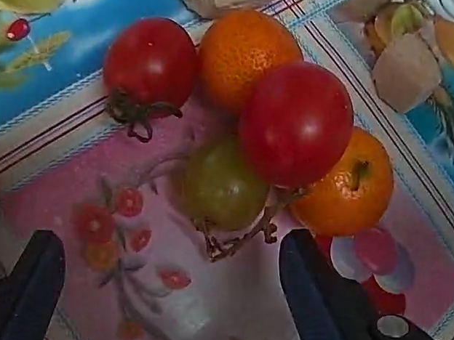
Once the picture is rotated 180 degrees, which would have the smaller top-origin y pixel value, the red tomato at <295, 126> or the round green tomato at <219, 188>? -> the round green tomato
To shift a digital zoom from framing the red tomato at <295, 126> to framing the round green tomato at <219, 188>, which horizontal direction must the view pan in the image, right or left? -> left
Sweeping your eyes across the image from left to right, which do you reach first, the red tomato at <295, 126> or the round green tomato at <219, 188>? -> the round green tomato
Counting pixel rows from the top of the image, which of the red tomato at <295, 126> or the round green tomato at <219, 188> has the higher row index? -> the round green tomato
